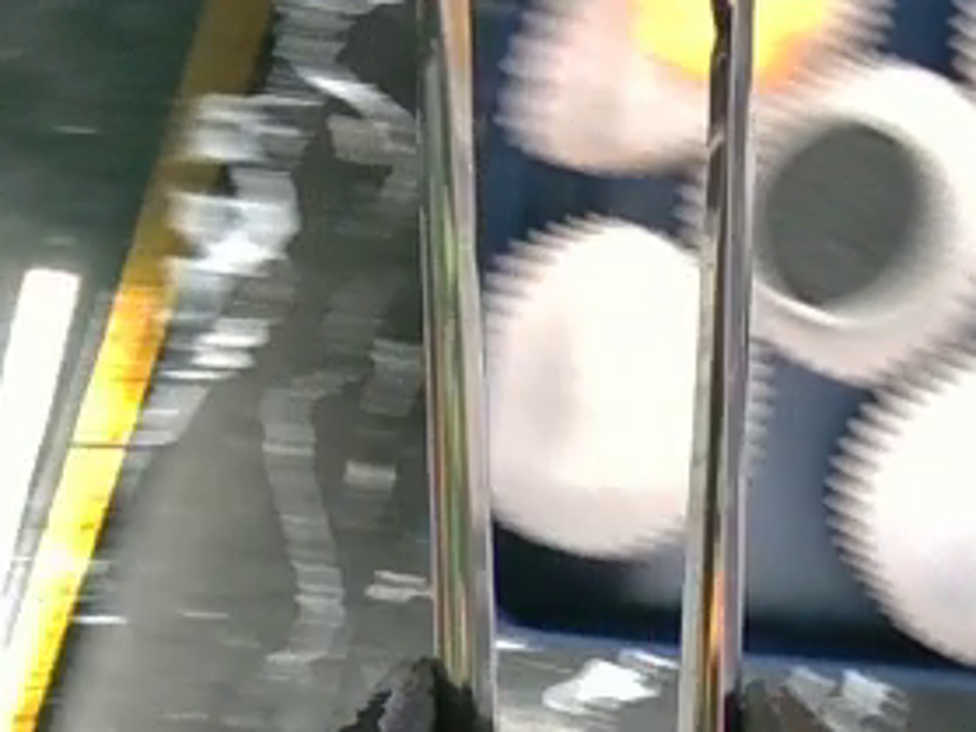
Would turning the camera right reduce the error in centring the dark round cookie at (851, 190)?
Yes.
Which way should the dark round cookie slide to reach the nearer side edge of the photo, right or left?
Right.
